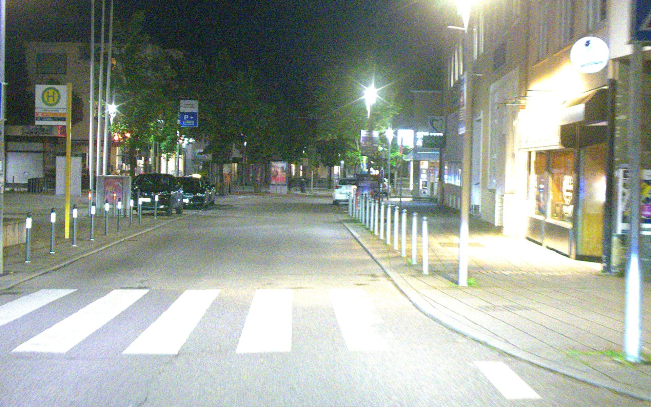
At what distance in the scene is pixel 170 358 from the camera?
33.8ft

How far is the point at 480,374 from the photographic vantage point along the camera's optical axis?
916 cm

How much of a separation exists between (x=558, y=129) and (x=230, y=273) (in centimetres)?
823

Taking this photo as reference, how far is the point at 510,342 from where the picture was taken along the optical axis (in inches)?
425

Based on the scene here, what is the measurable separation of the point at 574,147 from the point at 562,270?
3.22 metres

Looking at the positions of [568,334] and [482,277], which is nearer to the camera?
[568,334]

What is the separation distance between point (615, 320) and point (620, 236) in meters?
6.15

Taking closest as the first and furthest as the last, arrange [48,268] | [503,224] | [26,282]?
[26,282]
[48,268]
[503,224]

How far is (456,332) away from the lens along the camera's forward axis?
1189 cm

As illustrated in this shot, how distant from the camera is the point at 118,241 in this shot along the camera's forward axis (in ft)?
87.8

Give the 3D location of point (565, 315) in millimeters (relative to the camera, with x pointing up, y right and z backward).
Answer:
(-1293, 2717, -13059)

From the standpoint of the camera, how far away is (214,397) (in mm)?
8250

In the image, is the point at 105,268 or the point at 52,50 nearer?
the point at 105,268

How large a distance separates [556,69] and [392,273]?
8.98 m

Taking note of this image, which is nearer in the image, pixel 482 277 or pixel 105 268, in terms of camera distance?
pixel 482 277

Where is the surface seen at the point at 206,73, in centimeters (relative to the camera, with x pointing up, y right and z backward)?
(845, -785, -7829)

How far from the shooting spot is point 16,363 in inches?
385

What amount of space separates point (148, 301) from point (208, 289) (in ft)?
5.24

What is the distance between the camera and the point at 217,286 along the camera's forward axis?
17.2 meters

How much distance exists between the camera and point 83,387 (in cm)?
864

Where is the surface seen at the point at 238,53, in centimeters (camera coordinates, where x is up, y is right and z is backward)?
(993, -579, -7969)

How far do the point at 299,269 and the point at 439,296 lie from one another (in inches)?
196

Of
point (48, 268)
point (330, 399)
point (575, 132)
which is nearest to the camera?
point (330, 399)
